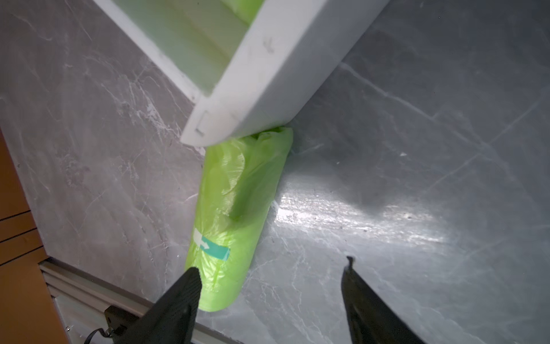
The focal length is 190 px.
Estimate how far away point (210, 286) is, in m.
0.134
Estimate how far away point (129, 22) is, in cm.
6.8
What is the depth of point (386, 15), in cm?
10.0
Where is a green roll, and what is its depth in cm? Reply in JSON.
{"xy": [243, 162], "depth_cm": 10.2}
